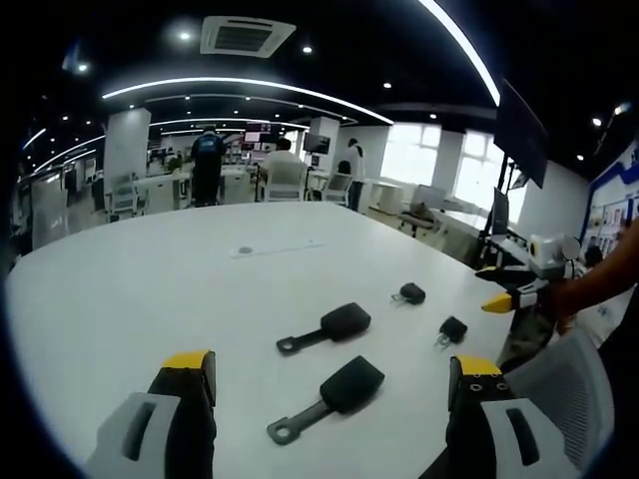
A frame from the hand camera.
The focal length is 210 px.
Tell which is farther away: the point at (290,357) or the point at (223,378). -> point at (290,357)
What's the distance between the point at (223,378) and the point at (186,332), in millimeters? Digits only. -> 110
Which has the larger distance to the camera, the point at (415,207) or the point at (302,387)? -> point at (415,207)
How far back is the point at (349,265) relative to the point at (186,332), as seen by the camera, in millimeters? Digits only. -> 316
